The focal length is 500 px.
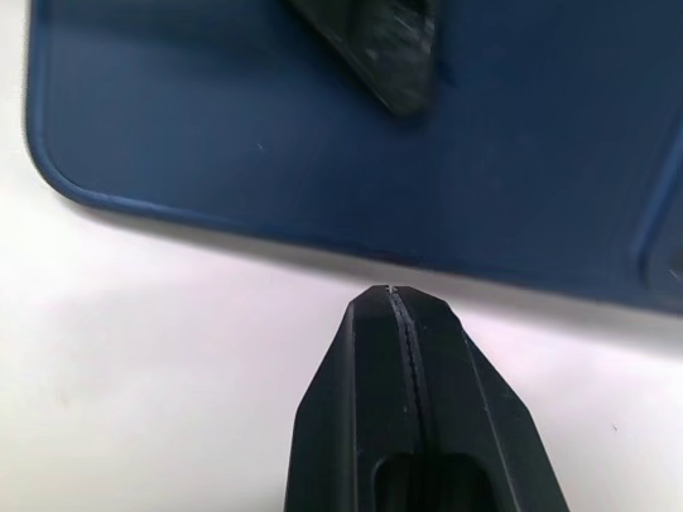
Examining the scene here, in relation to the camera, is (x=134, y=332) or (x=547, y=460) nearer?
(x=547, y=460)

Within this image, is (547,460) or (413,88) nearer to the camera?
(547,460)

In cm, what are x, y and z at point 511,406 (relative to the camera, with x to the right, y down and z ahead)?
(2.2, 2.0, 6.4)

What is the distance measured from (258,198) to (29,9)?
0.056 m

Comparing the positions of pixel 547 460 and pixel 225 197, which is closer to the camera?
pixel 547 460

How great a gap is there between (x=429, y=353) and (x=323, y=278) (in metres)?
0.043

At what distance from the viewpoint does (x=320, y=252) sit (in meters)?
0.107

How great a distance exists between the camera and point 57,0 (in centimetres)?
9.4

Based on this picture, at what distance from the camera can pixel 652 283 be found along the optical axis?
117 mm

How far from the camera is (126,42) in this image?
0.095 metres

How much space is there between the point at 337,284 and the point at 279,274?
0.013 metres

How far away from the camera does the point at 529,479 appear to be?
0.182 feet

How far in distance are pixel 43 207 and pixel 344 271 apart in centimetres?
6.2

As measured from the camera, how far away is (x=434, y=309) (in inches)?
3.13

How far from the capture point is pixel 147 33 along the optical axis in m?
0.096

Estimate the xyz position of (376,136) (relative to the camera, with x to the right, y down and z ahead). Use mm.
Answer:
(7, -24, 101)

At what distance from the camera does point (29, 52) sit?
0.316ft

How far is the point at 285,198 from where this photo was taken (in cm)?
10.2

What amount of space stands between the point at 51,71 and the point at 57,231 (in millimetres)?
31

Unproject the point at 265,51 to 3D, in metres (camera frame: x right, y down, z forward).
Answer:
(-0.015, -0.040, 0.097)

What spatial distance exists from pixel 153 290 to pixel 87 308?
0.52 inches
